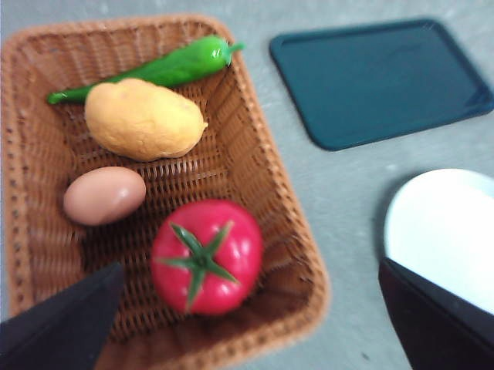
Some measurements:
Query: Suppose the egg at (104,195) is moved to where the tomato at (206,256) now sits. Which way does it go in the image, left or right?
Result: Right
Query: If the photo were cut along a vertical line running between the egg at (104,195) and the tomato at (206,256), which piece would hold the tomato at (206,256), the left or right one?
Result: Right
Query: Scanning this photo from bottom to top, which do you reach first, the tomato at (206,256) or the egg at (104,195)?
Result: The tomato
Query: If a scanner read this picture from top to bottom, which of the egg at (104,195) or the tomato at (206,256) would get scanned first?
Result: The egg
